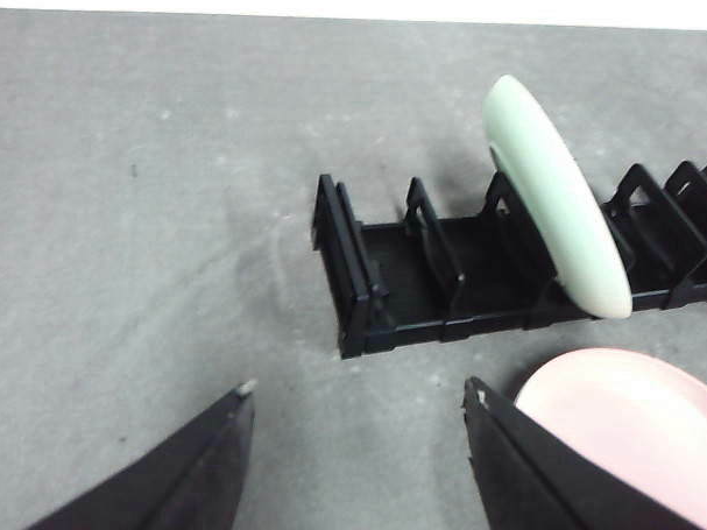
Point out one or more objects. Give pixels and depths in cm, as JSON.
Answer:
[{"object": "green plate", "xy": [561, 199], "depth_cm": 32.3}]

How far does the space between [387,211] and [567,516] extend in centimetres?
43.7

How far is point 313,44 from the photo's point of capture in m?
0.66

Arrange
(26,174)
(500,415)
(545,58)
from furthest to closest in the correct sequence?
(545,58) > (26,174) > (500,415)

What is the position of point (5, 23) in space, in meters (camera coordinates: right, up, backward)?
(-0.388, 0.269, -0.596)

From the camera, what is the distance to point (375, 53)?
670mm

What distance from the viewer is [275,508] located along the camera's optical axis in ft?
1.07

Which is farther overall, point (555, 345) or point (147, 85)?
point (147, 85)

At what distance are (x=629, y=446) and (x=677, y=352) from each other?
0.11m

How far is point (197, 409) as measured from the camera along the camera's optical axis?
1.173ft

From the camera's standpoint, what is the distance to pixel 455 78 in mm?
661

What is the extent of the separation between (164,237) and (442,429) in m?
0.27

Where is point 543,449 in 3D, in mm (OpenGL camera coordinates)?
(31, -30, -87)

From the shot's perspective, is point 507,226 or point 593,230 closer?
point 593,230

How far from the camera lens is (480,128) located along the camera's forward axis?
0.60m

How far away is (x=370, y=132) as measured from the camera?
57.1 centimetres

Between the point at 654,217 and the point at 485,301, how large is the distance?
0.20 m

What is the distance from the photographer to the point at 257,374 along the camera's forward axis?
37.9cm
